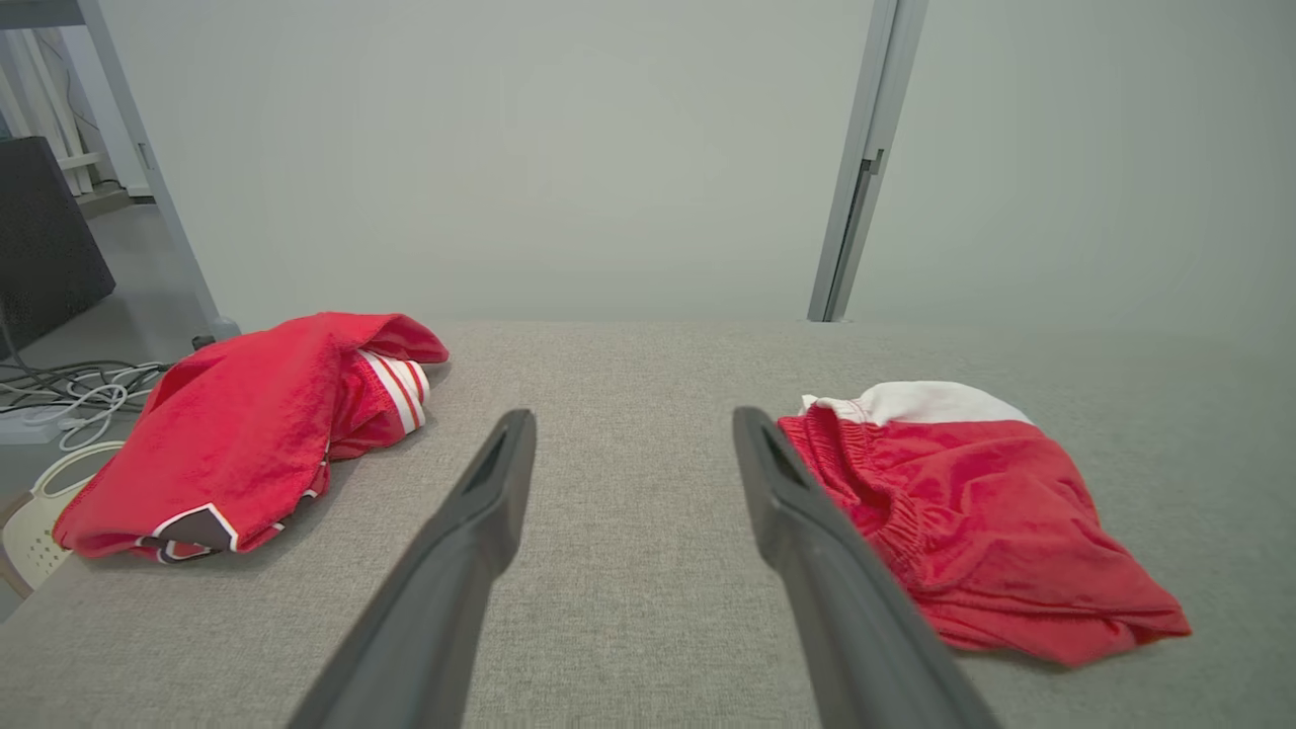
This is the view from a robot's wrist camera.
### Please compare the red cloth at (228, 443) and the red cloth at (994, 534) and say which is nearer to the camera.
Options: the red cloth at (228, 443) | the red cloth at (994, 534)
the red cloth at (994, 534)

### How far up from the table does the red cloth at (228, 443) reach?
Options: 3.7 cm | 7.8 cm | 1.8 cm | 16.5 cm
7.8 cm

